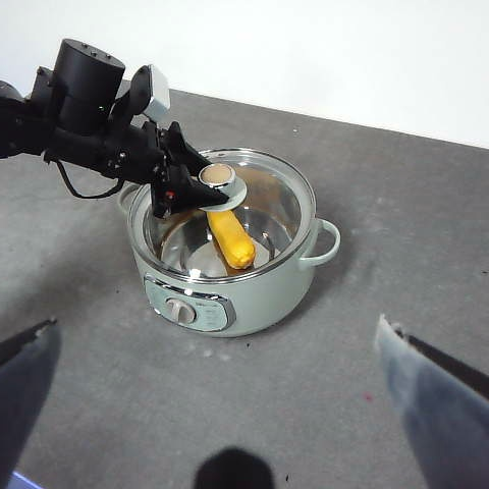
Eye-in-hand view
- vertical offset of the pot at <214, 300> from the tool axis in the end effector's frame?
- down: 0.175 meters
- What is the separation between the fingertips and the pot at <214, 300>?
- around 0.386 meters
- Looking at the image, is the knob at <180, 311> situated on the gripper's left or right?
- left
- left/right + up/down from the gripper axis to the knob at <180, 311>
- left: 0.055 meters; down: 0.197 meters
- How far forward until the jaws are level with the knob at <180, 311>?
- around 0.357 meters
